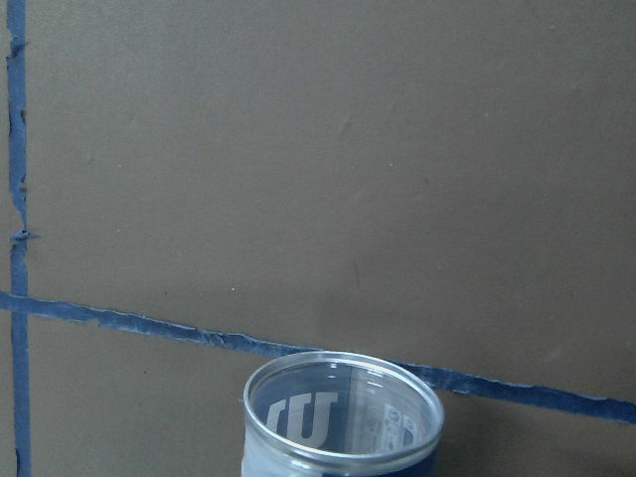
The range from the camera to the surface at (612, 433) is 0.198m.
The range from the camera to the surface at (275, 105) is 0.204m.
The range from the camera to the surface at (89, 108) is 0.220m.
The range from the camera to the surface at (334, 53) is 0.196m.
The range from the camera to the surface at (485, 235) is 0.195m.
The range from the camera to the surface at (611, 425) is 0.197m.
